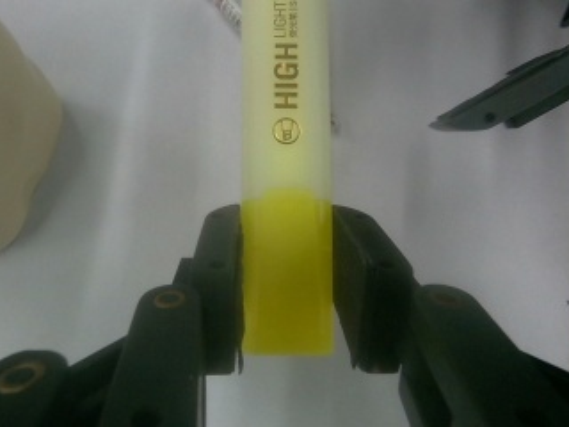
(1) Depth to the spot at pixel 91,314, please.
1) 14.8 cm 2) 30.7 cm
Solution: 1) 14.8 cm
(2) Tell me how far it is between the spot at pixel 91,314 and the spot at pixel 57,315.
Solution: 1.3 cm
(3) distance camera the spot at pixel 292,80
1) 8.5 cm 2) 4.2 cm
Solution: 1) 8.5 cm
